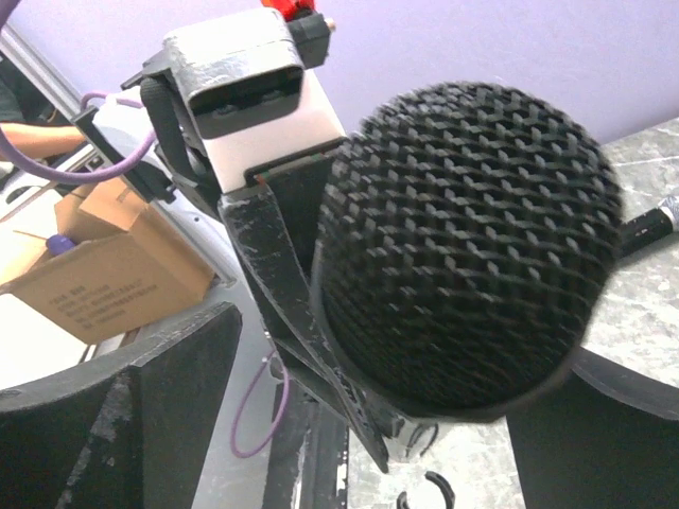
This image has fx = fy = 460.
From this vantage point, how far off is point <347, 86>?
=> Depth: 76 cm.
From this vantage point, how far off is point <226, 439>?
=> Depth: 71 cm.
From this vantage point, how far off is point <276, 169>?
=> Depth: 19 cm.
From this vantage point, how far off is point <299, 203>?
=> Depth: 19 cm.
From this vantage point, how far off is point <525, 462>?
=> Depth: 11 cm.
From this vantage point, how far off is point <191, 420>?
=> Depth: 12 cm.
